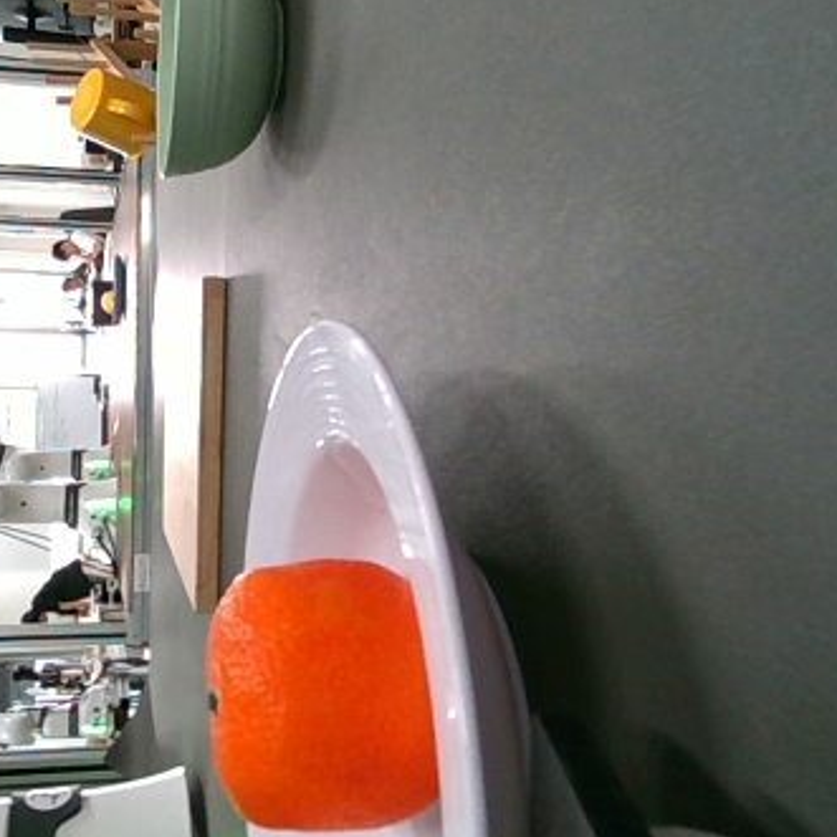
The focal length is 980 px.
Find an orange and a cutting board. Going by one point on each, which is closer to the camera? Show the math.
Orange: pixel (319, 686), depth ≈ 21.6 cm
Cutting board: pixel (201, 395), depth ≈ 69.1 cm
Depths: 21.6 < 69.1
Closer: orange
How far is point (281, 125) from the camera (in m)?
0.492
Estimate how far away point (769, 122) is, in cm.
13.7
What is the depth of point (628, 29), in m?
0.174
